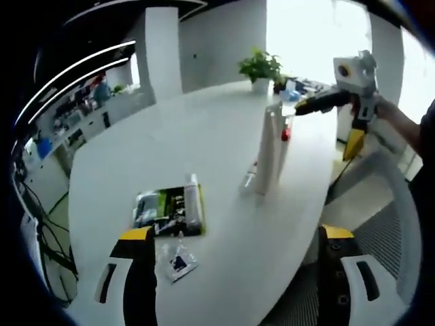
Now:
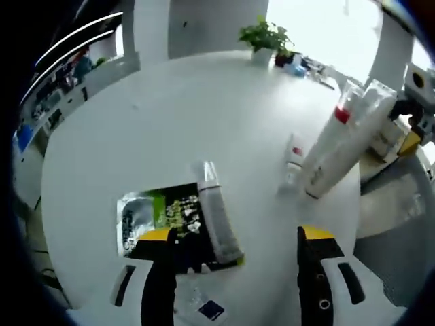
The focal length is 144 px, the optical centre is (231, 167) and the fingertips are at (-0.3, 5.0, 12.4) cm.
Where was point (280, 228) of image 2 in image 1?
[235, 213]
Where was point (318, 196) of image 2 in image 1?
[264, 193]
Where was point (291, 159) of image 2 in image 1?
[251, 170]
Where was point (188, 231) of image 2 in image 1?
[176, 212]
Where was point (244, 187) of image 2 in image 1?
[216, 188]
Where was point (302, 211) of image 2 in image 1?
[253, 203]
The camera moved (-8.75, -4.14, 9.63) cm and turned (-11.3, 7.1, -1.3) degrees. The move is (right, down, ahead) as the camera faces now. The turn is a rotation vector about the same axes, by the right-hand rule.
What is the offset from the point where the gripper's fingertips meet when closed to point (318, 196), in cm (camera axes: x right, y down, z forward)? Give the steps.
Match in image 1: (264, 193)
Lens distortion: too large to triangulate
Depth ≈ 15.4 cm
Right of the camera ≈ 10.9 cm
Down from the camera ≈ 3.7 cm
Offset = (right, down, depth) - fingertips = (10.9, 3.7, 15.4) - (-0.3, 5.0, 12.4) = (11.2, -1.3, 3.0) cm
Between the fingers? no
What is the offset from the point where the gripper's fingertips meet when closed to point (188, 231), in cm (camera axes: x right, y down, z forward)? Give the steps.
Match in image 1: (176, 212)
Lens distortion: small
Corrected for the turn = (176, 212) rotated by (11.3, -7.1, 1.3) degrees = (156, 182)
Parallax in y = 182 - 231 = -49 px
Pixels from centre = 182 - 167 = 15 px
Depth = (focal length * move down - pixels from centre * move ahead) / parallax = (144 * (-4.14) - 15 * 9.63) / (-49) = (-596.16 - 144.45) / (-49) = -740.61 / (-49) = 15.1 cm
Right of the camera ≈ -5.0 cm
Down from the camera ≈ 7.5 cm
Offset = (right, down, depth) - fingertips = (-5.0, 7.5, 15.1) - (-0.3, 5.0, 12.4) = (-4.7, 2.5, 2.7) cm
Between the fingers? no
